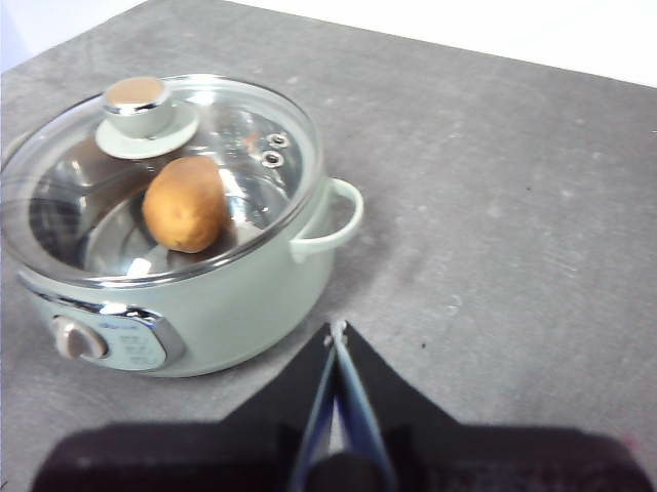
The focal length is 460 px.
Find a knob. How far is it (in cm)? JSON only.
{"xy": [76, 340], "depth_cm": 30.0}
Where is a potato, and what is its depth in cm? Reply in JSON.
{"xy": [186, 209], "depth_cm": 36.7}
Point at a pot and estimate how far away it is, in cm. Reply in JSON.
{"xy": [124, 302], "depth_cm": 28.1}
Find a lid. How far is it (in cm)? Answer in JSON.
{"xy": [74, 226], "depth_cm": 40.1}
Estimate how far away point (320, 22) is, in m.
0.821
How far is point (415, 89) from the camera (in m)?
0.658
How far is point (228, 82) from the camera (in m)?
0.402
